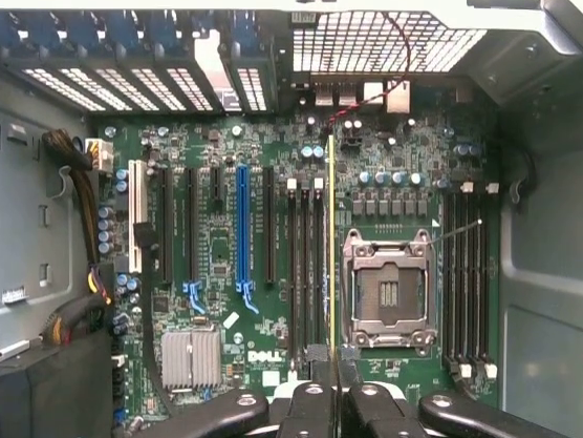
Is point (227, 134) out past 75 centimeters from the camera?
Nope.
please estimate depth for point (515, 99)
26.6 centimeters.
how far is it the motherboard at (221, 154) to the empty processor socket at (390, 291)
17.3 centimeters.
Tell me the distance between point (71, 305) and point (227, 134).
16.5 centimeters.
